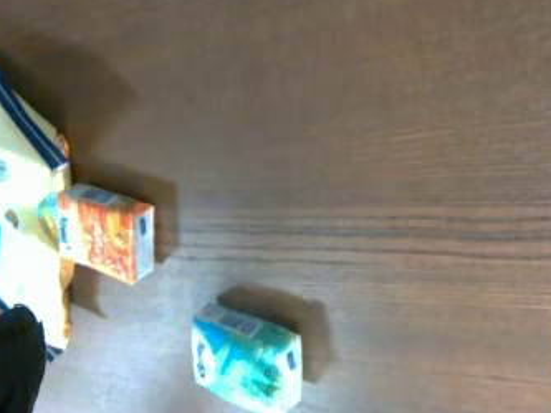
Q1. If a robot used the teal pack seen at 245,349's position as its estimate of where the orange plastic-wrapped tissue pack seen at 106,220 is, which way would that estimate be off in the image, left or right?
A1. right

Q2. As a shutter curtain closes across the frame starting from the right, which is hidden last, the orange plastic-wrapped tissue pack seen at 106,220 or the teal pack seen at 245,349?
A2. the orange plastic-wrapped tissue pack

